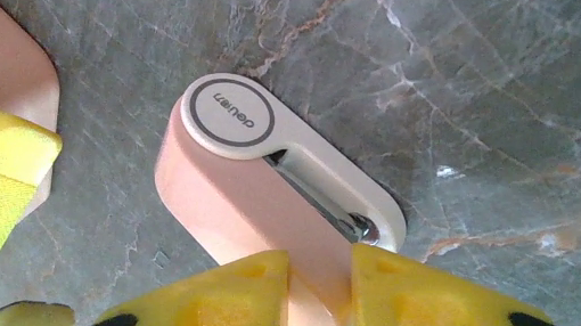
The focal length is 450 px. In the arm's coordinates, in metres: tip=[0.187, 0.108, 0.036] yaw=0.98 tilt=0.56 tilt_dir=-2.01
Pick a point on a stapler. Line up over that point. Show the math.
Stapler: pixel (248, 181)
Where the gripper would land: (326, 260)
Gap right in the picture ≈ -0.021 m
Gap up in the picture ≈ 0.011 m
Picture right, in the arm's axes = (cos(yaw), sin(yaw)) = (cos(0.98), sin(0.98)) = (0.557, 0.830)
Picture up, in the arm's axes = (-sin(yaw), cos(yaw)) = (-0.830, 0.557)
Move = gap right · picture right + gap up · picture up = -0.021 · (0.557, 0.830) + 0.011 · (-0.830, 0.557) = (-0.021, -0.011) m
New position = tip + move = (0.187, 0.108) + (-0.021, -0.011) = (0.166, 0.097) m
Distance to move = √((-0.021)² + (-0.011)²) = 0.024 m
Lined up to begin with (within 0.02 m)? 0.024 ≥ 0.02, so no
